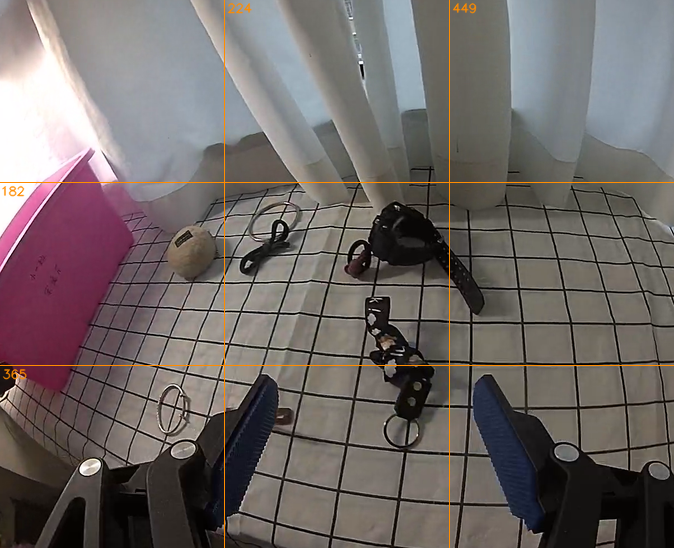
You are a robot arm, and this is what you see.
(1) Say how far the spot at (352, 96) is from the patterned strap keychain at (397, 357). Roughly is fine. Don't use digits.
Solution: twenty-three centimetres
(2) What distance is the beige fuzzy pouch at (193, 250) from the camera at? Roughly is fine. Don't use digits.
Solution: forty centimetres
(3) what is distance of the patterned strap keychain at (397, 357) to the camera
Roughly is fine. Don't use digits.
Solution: twenty-six centimetres
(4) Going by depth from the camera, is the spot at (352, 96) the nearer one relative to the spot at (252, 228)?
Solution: yes
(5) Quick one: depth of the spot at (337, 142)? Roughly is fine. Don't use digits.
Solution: forty-four centimetres
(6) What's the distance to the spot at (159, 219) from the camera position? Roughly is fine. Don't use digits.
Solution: fifty centimetres
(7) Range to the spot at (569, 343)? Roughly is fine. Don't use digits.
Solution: twenty-five centimetres
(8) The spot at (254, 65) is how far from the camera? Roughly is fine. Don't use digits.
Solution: twenty-nine centimetres
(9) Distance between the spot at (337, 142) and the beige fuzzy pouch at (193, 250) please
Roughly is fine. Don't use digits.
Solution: twenty-three centimetres
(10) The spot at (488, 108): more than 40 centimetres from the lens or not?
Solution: no
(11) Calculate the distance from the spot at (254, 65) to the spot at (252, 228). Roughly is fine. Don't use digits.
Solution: twenty-two centimetres
